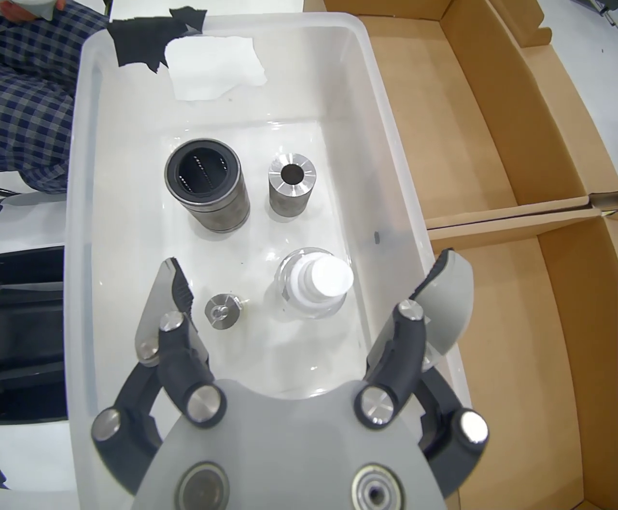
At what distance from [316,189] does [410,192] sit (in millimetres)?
114

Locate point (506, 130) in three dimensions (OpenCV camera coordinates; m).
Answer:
(0.246, -0.137, 0.249)

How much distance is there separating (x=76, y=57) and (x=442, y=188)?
1.969ft

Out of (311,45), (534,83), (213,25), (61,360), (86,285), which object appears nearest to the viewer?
(86,285)

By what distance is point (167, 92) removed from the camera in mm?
192

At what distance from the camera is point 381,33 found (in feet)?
0.94

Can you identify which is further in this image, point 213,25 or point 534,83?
point 534,83

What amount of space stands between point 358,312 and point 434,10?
420mm

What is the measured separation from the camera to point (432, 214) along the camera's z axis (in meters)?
0.24

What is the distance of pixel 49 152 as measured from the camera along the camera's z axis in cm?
33.4

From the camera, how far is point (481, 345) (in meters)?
0.22

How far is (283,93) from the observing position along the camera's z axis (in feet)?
0.70

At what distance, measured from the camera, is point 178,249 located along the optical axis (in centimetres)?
21.2

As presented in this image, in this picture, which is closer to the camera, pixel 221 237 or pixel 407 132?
pixel 221 237

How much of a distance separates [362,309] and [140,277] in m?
0.20

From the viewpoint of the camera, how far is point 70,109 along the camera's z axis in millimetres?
332

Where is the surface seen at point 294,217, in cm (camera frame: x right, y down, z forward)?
(-0.4, -2.9, 22.9)
